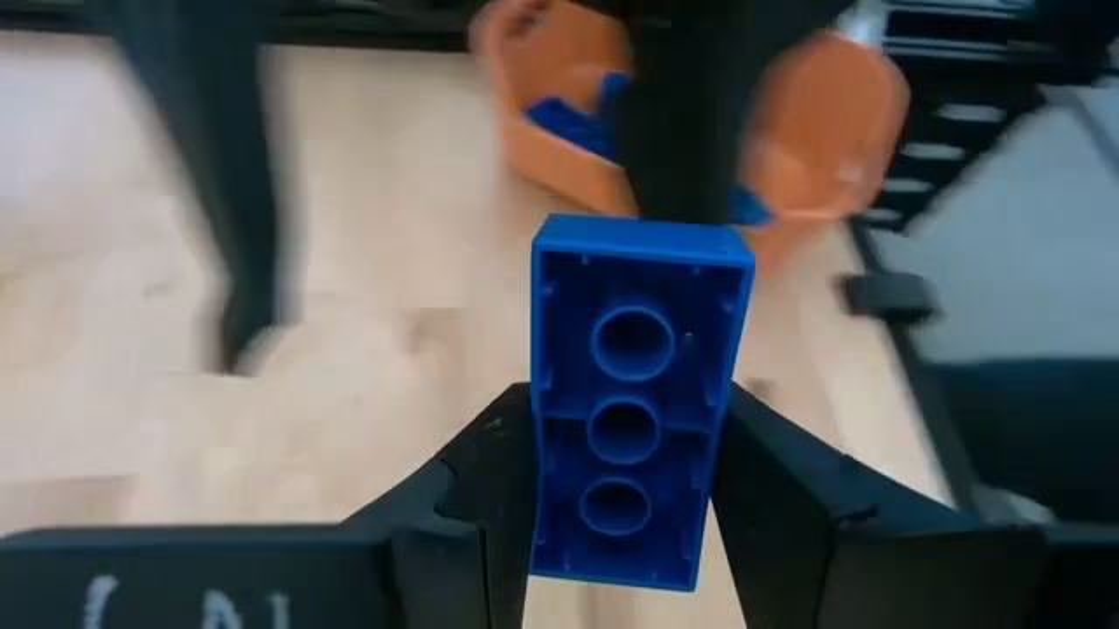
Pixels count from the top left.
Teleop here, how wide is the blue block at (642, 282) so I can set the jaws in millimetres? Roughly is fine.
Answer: 30 mm
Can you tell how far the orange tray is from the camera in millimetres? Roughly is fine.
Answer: 346 mm
